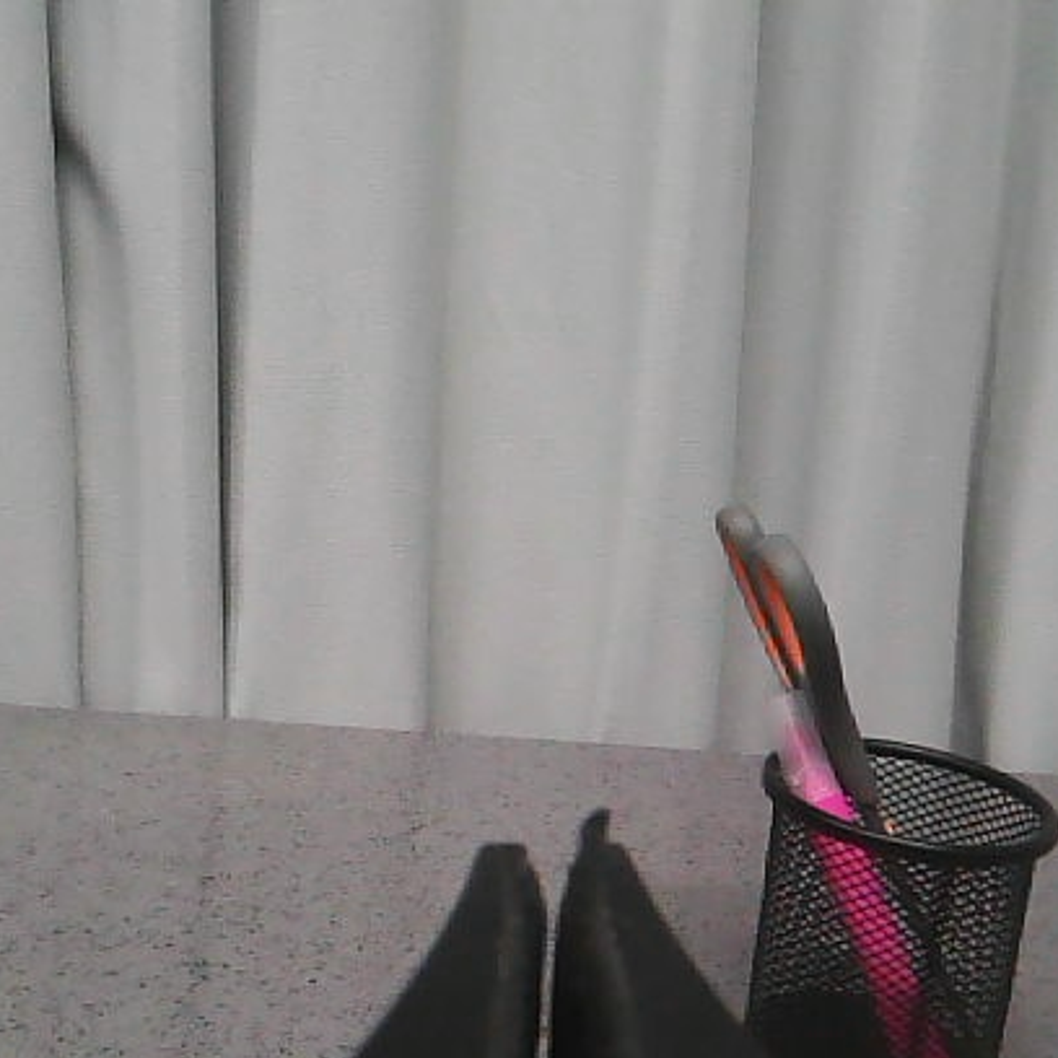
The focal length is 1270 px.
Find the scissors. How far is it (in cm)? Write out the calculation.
Pixel: (781, 597)
Edge pixels: (739, 507), (878, 802)
Size in pixels = √((878 - 739)² + (802 - 507)²) = 326 px
Actual size ≈ 10.5 cm
Depth = focal length · actual size / size in pixels = 1270 · 10.5 / 326 = 40.9 cm
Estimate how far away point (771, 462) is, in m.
0.695
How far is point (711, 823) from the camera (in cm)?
60.2
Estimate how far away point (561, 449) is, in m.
0.682
